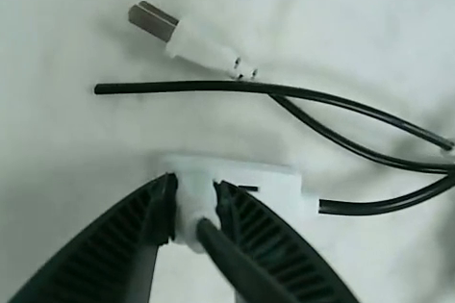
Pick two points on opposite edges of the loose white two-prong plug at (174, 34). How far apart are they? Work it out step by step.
True size ≈ 4.6 cm
Opposite edges: (128, 19), (242, 57)
Apparent size = sqrt((242 - 128)^2 + (57 - 19)^2) = 120 px
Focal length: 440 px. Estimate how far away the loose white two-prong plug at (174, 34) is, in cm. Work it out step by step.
Distance = focal length * true size / apparent size = 440 * 4.6 / 120 = 16.9 cm
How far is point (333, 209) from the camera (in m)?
0.17
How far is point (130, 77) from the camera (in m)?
0.17
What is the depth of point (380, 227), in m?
0.17
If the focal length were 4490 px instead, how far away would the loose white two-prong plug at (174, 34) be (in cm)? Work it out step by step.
Distance = focal length * true size / apparent size = 4490 * 4.6 / 120 = 172.1 cm
